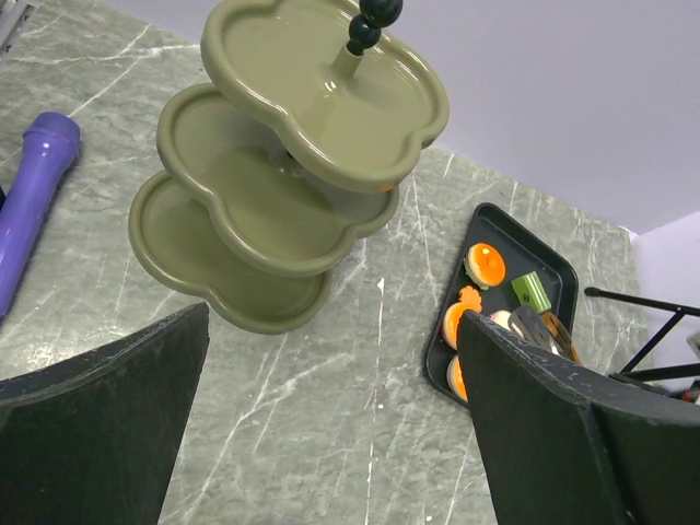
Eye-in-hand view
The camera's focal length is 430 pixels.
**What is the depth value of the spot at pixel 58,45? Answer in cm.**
51.6 cm.

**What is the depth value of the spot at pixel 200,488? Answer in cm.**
42.2 cm.

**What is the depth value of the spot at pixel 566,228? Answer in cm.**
83.5 cm.

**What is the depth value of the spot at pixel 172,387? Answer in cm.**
11.9 cm.

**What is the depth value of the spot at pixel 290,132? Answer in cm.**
28.2 cm.

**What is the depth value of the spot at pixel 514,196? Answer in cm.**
79.8 cm.

